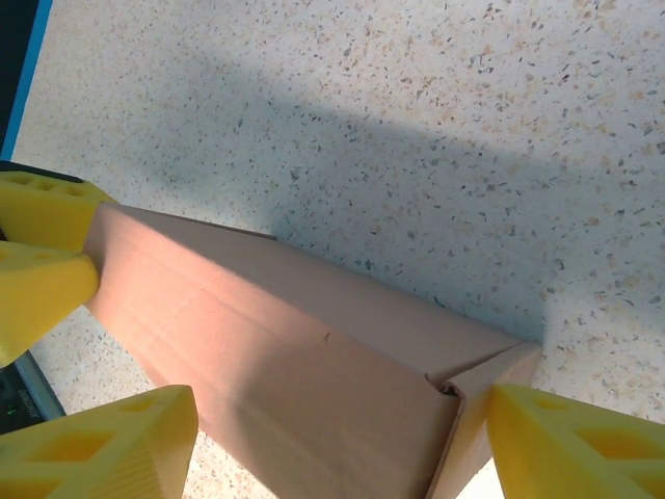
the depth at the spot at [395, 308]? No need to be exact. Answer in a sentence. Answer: The estimated depth of the spot at [395, 308] from the camera is 14 cm.
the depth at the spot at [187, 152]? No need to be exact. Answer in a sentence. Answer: The estimated depth of the spot at [187, 152] from the camera is 30 cm.
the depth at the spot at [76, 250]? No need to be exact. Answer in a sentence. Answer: The estimated depth of the spot at [76, 250] from the camera is 19 cm.
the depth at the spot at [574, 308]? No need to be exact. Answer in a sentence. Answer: The estimated depth of the spot at [574, 308] from the camera is 15 cm.
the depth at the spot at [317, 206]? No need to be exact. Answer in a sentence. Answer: The estimated depth of the spot at [317, 206] from the camera is 22 cm.
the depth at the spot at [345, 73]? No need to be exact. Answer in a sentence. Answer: The estimated depth of the spot at [345, 73] from the camera is 22 cm.
